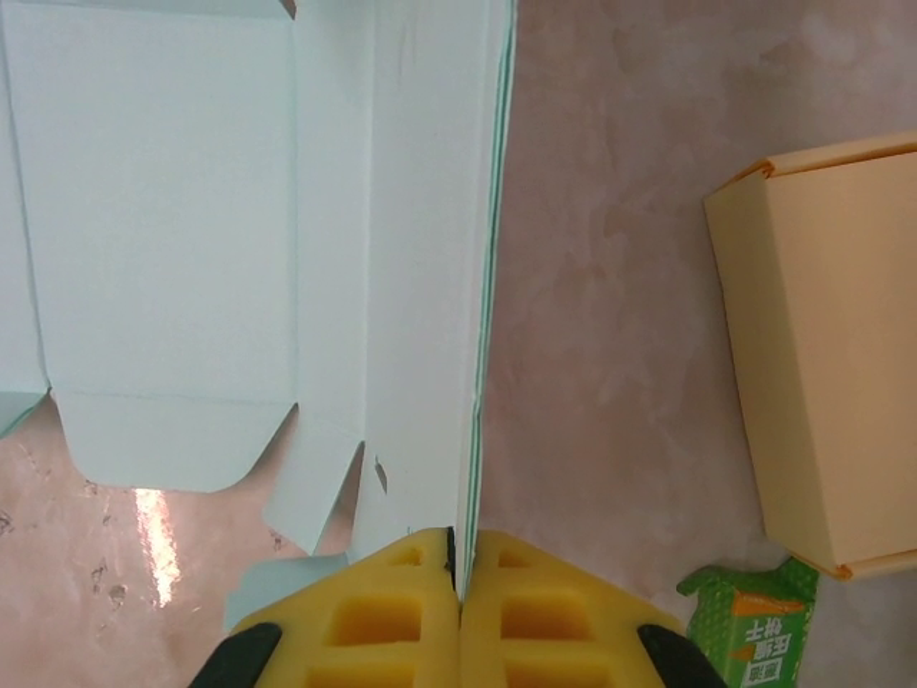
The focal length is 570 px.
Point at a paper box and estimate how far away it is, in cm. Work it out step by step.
Location: (813, 235)
Endpoints: (811, 151), (811, 561)
Apparent size = 561 - 151 = 410 px
Actual size: about 14.9 cm
Distance = focal length * actual size / apparent size = 570 * 14.9 / 410 = 20.7 cm
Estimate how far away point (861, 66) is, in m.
0.24
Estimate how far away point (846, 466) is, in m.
0.20
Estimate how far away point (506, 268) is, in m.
0.23
